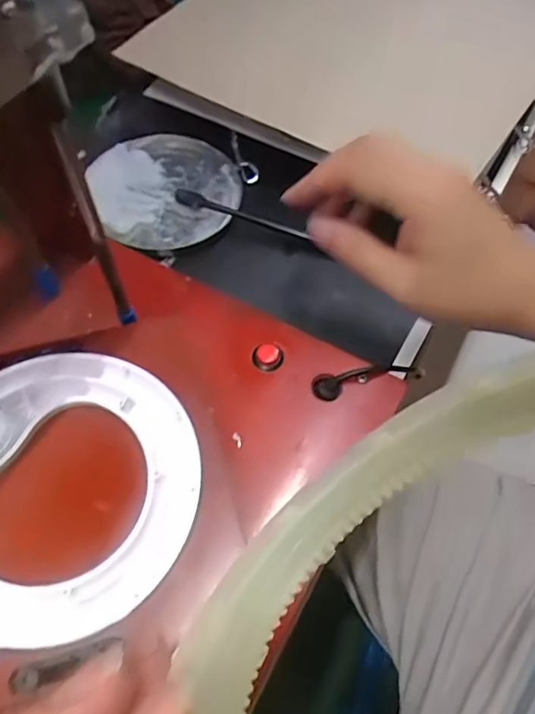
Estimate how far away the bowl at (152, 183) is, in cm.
44.3
